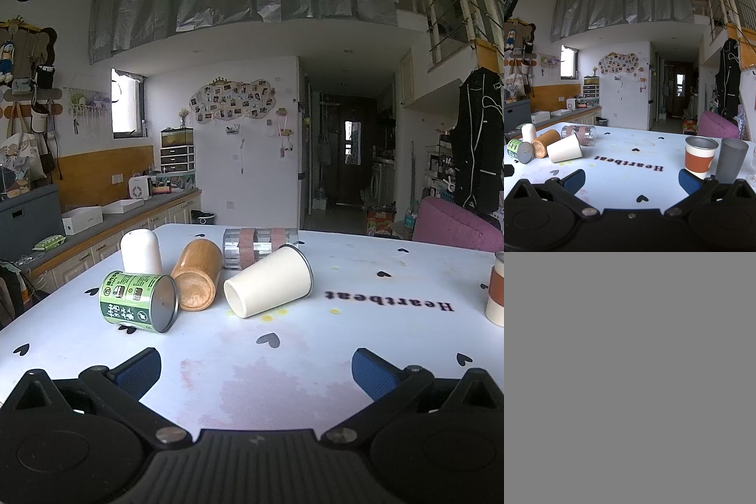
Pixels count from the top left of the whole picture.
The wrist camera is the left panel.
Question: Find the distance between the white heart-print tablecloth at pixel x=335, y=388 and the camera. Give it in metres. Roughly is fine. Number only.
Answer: 0.25

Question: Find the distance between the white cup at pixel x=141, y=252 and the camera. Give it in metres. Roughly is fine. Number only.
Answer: 0.39

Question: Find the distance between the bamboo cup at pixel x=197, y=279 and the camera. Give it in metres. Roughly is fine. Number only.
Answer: 0.37

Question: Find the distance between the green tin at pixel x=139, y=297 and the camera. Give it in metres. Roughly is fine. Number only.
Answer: 0.31

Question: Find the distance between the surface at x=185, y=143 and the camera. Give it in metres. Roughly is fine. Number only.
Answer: 2.78

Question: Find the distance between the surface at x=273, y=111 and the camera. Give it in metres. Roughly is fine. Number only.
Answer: 2.57

